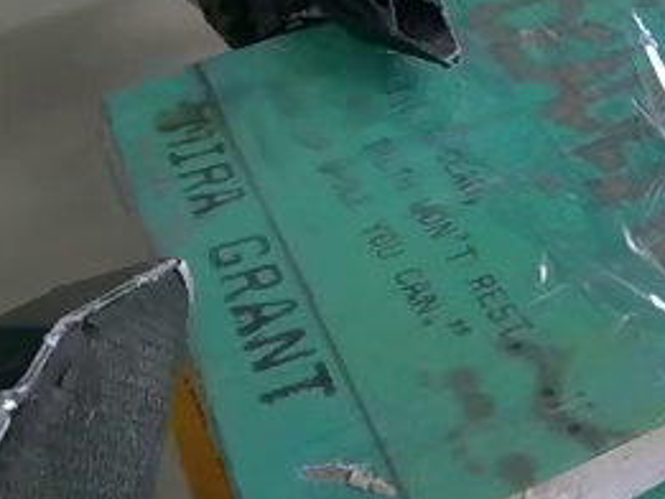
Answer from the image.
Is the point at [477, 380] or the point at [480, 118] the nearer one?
The point at [477, 380]
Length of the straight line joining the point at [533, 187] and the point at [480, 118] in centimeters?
3.1 cm
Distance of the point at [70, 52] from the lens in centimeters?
41.4 cm
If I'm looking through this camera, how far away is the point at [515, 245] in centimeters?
22.1 cm
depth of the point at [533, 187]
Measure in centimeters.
23.3 cm
